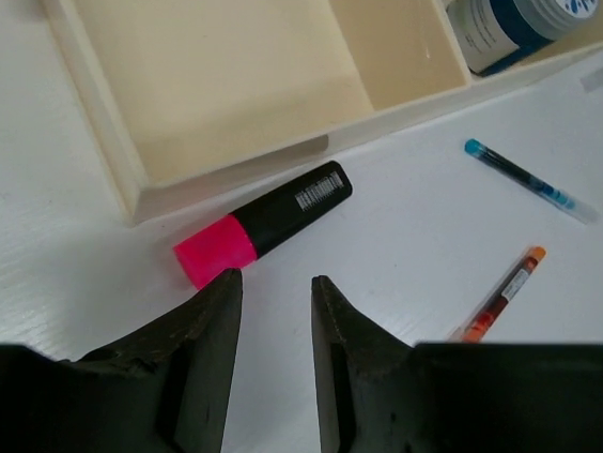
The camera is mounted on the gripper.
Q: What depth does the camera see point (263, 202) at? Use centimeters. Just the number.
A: 21.5
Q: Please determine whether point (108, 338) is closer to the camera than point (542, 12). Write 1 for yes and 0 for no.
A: 1
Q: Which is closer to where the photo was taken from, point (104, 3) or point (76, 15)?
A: point (76, 15)
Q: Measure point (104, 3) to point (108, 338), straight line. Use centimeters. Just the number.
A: 16.3
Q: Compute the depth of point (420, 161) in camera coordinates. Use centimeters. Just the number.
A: 28.4
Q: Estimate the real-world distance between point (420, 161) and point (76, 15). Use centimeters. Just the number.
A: 21.6
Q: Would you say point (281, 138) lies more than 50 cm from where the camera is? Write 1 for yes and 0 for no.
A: 0
